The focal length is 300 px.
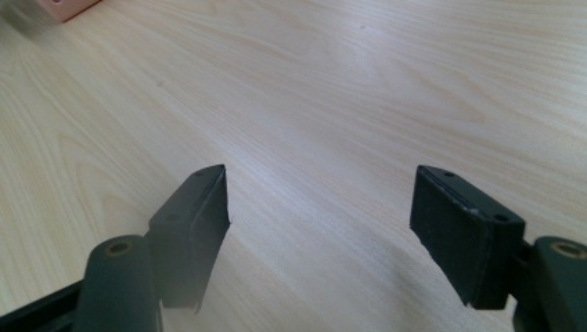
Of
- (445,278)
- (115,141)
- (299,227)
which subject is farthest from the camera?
(115,141)

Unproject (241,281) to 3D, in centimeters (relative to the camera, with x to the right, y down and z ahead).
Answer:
(-2.4, 5.4, 13.9)

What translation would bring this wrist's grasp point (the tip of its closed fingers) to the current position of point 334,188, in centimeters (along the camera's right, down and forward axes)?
(1.3, 0.6, 4.4)

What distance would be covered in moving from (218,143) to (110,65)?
158 millimetres

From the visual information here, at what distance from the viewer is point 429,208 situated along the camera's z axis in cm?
8.9

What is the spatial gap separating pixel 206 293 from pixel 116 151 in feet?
0.405

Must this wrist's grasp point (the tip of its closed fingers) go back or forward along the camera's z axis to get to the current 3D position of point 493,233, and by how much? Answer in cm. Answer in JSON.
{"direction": "back", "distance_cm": 4.7}

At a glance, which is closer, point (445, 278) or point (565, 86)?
point (445, 278)

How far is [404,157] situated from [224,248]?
10.4 cm

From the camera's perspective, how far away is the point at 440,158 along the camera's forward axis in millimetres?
154

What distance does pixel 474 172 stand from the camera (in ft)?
0.481

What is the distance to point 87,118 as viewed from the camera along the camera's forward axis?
0.757 ft

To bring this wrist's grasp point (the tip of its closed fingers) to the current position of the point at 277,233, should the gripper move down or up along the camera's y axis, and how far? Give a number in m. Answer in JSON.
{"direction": "down", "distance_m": 0.027}

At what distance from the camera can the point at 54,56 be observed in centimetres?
29.7

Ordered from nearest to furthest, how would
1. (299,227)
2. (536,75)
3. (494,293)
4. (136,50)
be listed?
(494,293), (299,227), (536,75), (136,50)

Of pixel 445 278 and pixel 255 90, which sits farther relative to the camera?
pixel 255 90

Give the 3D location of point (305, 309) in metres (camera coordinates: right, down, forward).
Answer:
(0.005, 0.061, 0.128)

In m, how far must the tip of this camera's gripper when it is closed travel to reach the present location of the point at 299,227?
0.044

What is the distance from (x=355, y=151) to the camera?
0.167m

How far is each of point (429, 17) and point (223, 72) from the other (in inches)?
6.18

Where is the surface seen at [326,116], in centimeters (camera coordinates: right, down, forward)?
(2.0, -3.0, 18.5)

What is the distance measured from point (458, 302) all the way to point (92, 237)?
0.613 ft

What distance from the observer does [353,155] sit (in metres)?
0.165

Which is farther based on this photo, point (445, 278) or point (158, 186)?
point (158, 186)

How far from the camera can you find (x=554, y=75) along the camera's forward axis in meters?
0.169

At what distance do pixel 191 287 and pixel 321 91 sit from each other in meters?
0.154

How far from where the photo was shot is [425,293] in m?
0.122
